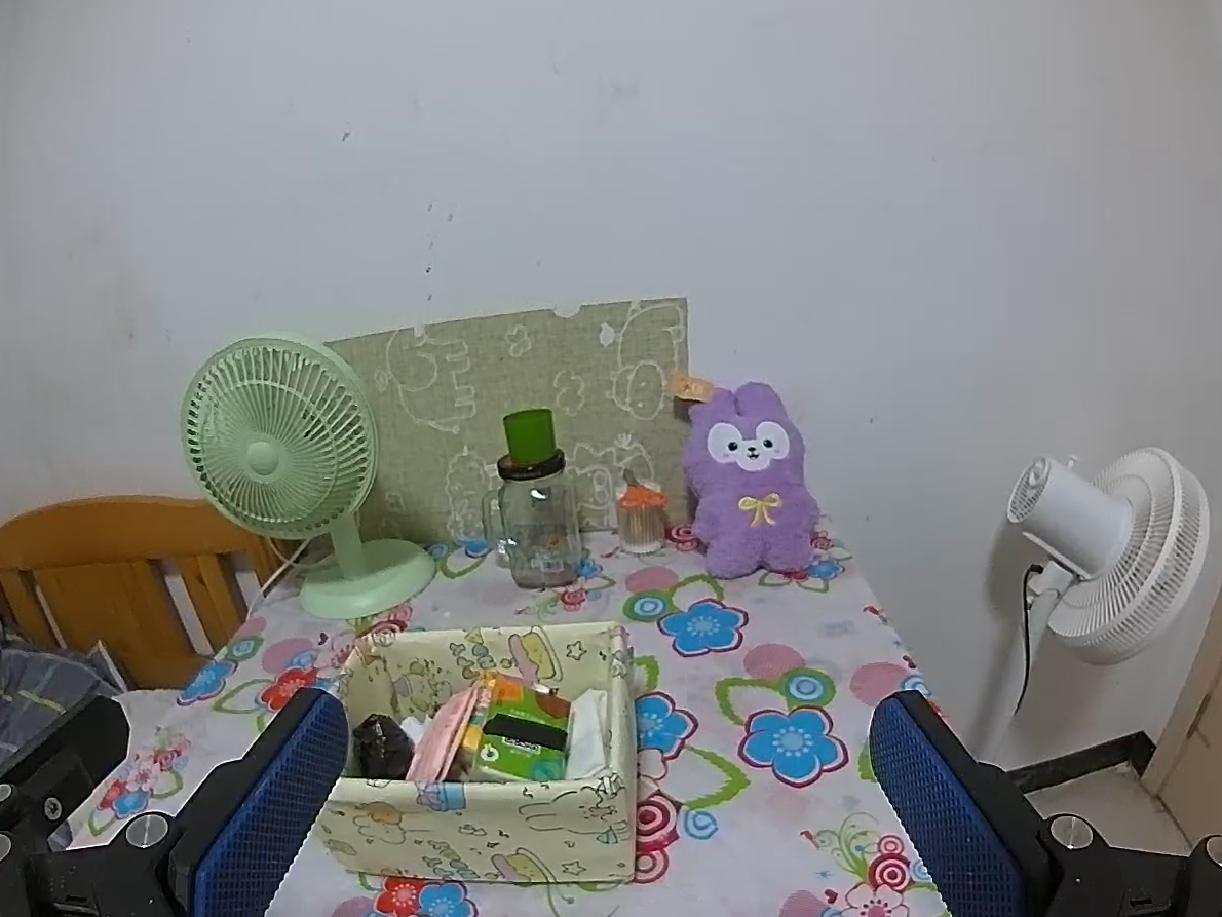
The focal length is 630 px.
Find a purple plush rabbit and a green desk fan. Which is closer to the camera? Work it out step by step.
Purple plush rabbit: pixel (746, 453), depth ≈ 66.2 cm
Green desk fan: pixel (278, 416), depth ≈ 52.4 cm
Comparison: 52.4 < 66.2
Closer: green desk fan
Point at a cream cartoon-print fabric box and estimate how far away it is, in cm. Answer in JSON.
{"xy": [397, 828], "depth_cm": 31.1}
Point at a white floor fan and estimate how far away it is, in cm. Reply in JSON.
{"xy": [1122, 536], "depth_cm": 57.2}
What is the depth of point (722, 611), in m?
0.603
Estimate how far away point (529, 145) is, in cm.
62.6
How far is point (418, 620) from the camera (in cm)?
64.2
